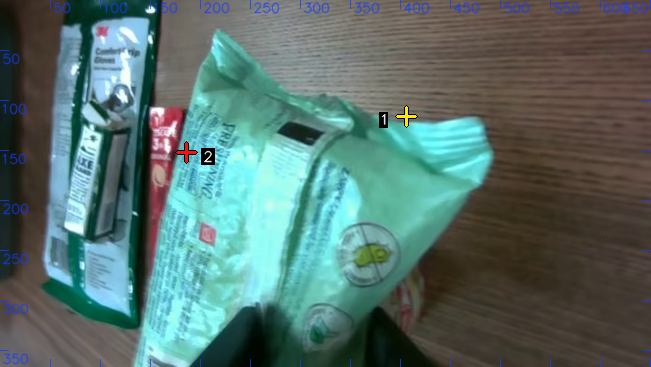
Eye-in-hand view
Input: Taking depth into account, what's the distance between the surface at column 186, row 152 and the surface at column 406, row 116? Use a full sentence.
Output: The distance of the surface at column 186, row 152 from the surface at column 406, row 116 is about 11.6 cm.
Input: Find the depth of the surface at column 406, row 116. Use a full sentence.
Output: The surface at column 406, row 116 sits 18.4 cm from the camera.
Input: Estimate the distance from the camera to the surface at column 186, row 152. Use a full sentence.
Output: In this image, the depth of the surface at column 186, row 152 is roughly 10.0 cm.
